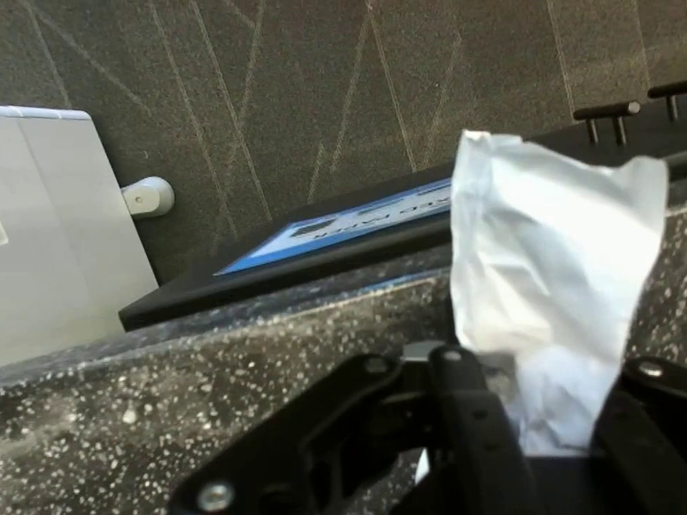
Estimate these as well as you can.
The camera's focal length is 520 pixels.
**Question:** Tell me how far into the scene pixel (105, 390) sits, measured from the camera. (Unit: mm) A rough figure will do. Answer in a sentence.
**Answer:** The camera is separated from pixel (105, 390) by 205 mm.

**Question:** Tell me how far into the scene pixel (448, 111) sits, measured from the camera. (Unit: mm) A rough figure will do. Answer in a sentence.
**Answer:** The camera is separated from pixel (448, 111) by 968 mm.

**Question:** Tell me how far into the scene pixel (333, 444) sits, measured from the camera. (Unit: mm) A rough figure will do. Answer in a sentence.
**Answer:** The camera is separated from pixel (333, 444) by 101 mm.

**Question:** Tell me how far into the scene pixel (240, 87) sits, measured from the camera. (Unit: mm) A rough figure will do. Answer in a sentence.
**Answer:** The camera is separated from pixel (240, 87) by 1023 mm.

